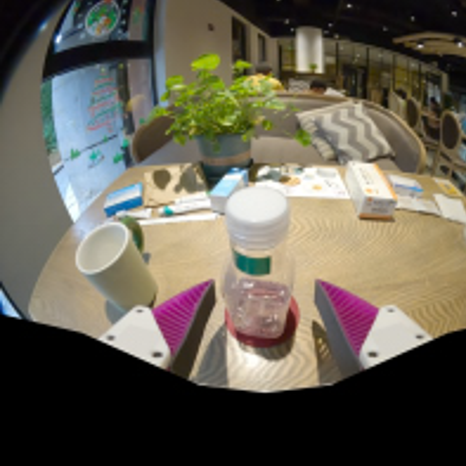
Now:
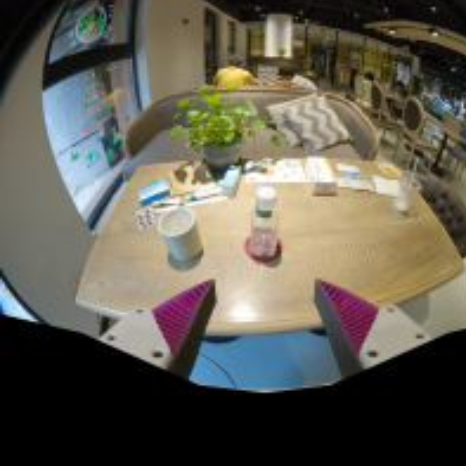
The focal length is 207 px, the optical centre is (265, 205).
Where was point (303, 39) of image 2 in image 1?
[334, 55]
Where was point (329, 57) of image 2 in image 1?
[361, 77]
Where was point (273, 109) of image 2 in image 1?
[303, 117]
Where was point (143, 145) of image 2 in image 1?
[153, 150]
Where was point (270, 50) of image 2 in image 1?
[302, 65]
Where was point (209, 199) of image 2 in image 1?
[190, 216]
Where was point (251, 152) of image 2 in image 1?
[275, 163]
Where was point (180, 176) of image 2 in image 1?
[161, 179]
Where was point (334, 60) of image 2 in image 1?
[365, 80]
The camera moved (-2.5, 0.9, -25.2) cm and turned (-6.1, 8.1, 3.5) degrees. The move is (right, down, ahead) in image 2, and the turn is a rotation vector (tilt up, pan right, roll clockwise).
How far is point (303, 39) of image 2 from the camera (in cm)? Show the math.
In image 1: (334, 55)
Lens distortion: too large to triangulate
Depth by eye ≈ 430.0 cm
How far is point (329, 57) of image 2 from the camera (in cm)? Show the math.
In image 1: (361, 77)
Lens distortion: too large to triangulate
Depth by eye ≈ 462.8 cm
